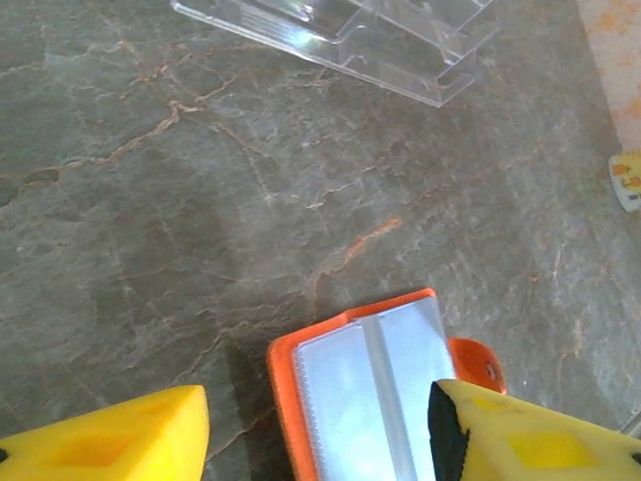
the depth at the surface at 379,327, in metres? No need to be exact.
The surface at 379,327 sits about 0.21 m away.
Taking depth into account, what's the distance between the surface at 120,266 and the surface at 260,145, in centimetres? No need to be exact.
It comes to 8 cm.
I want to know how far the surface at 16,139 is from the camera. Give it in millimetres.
140 mm or so.
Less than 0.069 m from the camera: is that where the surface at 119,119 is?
no
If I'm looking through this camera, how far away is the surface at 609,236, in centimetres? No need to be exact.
Its depth is about 50 cm.
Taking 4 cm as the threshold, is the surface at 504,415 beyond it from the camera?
yes
